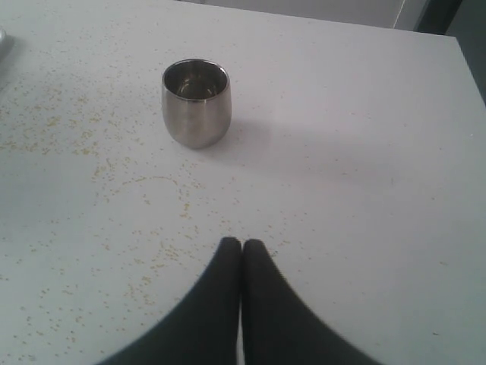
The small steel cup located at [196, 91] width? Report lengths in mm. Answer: approximately 69 millimeters
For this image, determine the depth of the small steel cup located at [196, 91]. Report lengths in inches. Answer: approximately 16 inches
